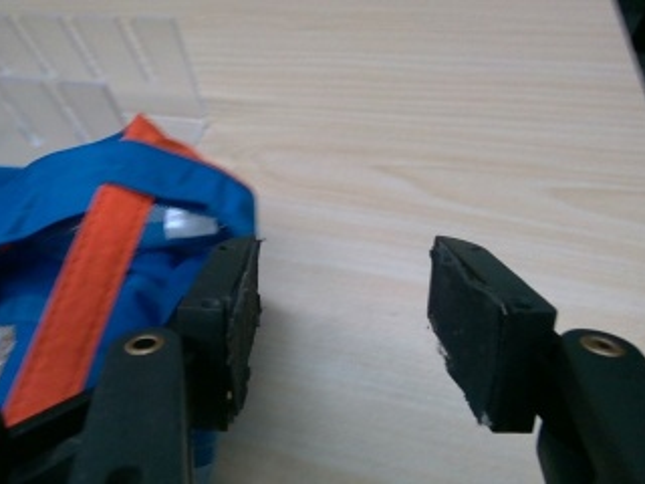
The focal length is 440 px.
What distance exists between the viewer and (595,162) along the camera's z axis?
0.758 ft

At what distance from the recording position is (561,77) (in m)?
0.28

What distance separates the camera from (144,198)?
4.97 inches

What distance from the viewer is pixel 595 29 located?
31.0 cm

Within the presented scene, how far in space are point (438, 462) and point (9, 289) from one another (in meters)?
0.20

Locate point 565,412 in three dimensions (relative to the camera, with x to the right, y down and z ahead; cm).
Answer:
(3.5, 2.5, 6.5)

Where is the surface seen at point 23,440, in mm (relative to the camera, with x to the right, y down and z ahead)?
(-42, 28, 59)

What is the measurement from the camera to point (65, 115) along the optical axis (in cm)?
20.9

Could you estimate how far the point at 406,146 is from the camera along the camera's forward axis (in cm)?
25.0

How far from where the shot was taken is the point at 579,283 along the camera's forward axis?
188 mm

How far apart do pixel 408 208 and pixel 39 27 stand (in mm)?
238

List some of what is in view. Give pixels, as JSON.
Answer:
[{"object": "cap", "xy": [31, 253]}]

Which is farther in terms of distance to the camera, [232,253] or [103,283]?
[103,283]

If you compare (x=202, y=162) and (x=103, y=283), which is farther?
(x=202, y=162)

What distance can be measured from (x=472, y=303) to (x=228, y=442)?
0.379 feet

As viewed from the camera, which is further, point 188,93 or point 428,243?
point 188,93

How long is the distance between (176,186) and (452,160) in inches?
6.29

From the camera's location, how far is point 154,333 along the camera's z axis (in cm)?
6.9
